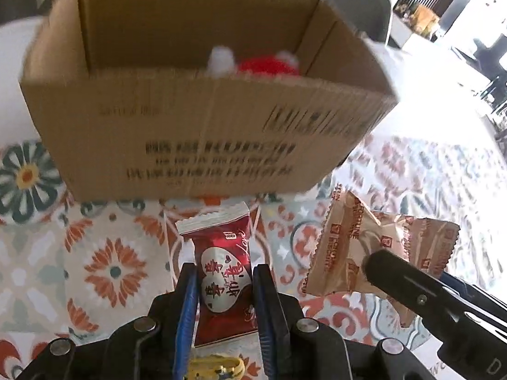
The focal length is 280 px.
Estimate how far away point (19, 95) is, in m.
0.267
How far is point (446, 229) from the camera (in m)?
0.126
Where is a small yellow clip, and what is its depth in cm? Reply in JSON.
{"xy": [219, 368], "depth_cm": 17.9}
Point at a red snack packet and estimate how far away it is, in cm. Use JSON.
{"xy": [219, 234], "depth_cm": 12.0}
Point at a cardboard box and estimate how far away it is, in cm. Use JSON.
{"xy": [130, 117], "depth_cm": 14.2}
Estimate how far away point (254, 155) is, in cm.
20.0
